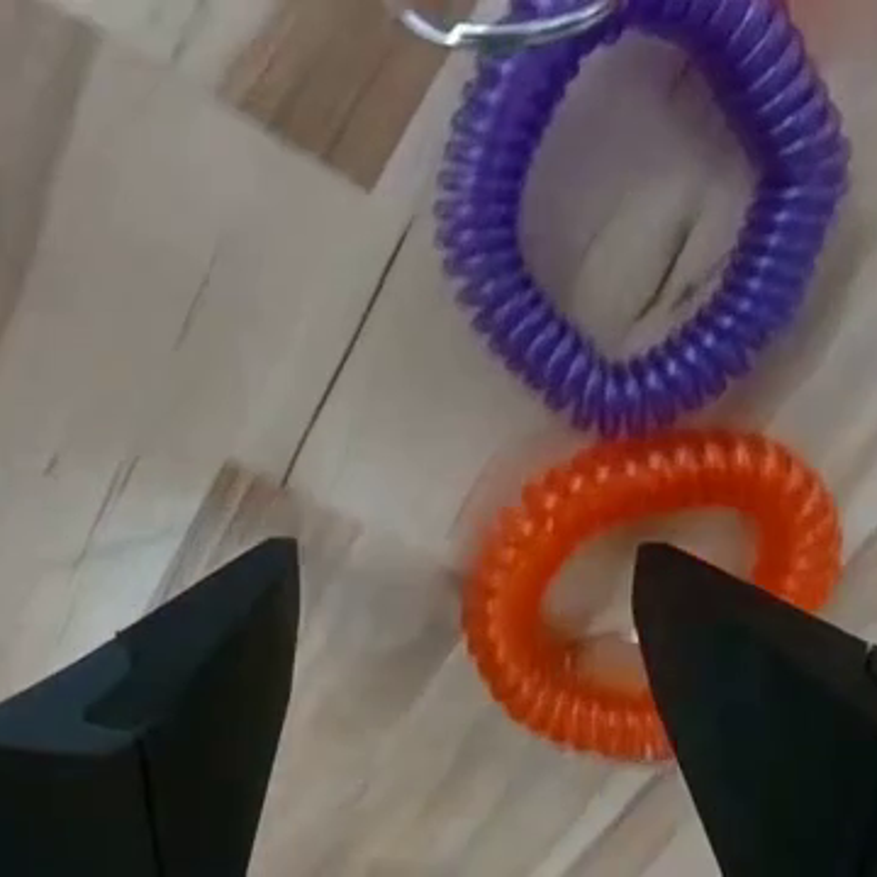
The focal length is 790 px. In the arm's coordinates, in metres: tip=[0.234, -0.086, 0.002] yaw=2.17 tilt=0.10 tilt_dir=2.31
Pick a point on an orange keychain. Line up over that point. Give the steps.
Orange keychain: at (532, 551)
Where the gripper would land: (484, 584)
Gap right in the image ≈ 0.005 m
Gap up in the image ≈ 0.007 m
Image right, in the arm's axes = (cos(yaw), sin(yaw)) = (cos(2.17), sin(2.17)) = (-0.564, 0.826)
Image up, in the arm's axes = (-sin(yaw), cos(yaw)) = (-0.826, -0.564)
Move = gap right × image right + gap up × image up = 0.005 × (-0.564, 0.826) + 0.007 × (-0.826, -0.564) = (-0.009, 0.000) m
New position = tip + move = (0.234, -0.086) + (-0.009, 0.000) = (0.225, -0.086) m
Length of the move = √((-0.009)² + 0.000²) = 0.009 m
Lined up already (within 0.02 m)? 0.009 < 0.02, so yes
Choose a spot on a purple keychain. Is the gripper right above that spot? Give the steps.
Purple keychain: at (646, 215)
Where the gripper would land: (484, 584)
Gap right in the image ≈ 0.017 m
Gap up in the image ≈ 0.049 m
Image right, in the arm's axes = (cos(yaw), sin(yaw)) = (cos(2.17), sin(2.17)) = (-0.564, 0.826)
Image up, in the arm's axes = (-sin(yaw), cos(yaw)) = (-0.826, -0.564)
Move = gap right × image right + gap up × image up = 0.017 × (-0.564, 0.826) + 0.049 × (-0.826, -0.564) = (-0.050, -0.014) m
New position = tip + move = (0.234, -0.086) + (-0.050, -0.014) = (0.184, -0.100) m
Length of the move = √((-0.050)² + (-0.014)²) = 0.052 m
Lined up (within 0.02 m)? 0.052 ≥ 0.02, so no
